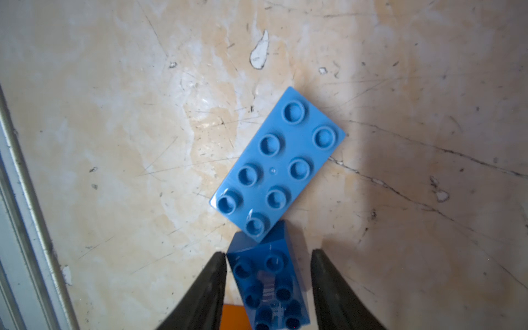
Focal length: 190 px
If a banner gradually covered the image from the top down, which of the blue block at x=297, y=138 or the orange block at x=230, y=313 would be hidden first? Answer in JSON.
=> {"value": "the blue block"}
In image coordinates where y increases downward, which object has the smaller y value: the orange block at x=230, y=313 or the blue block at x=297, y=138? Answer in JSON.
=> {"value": "the blue block"}
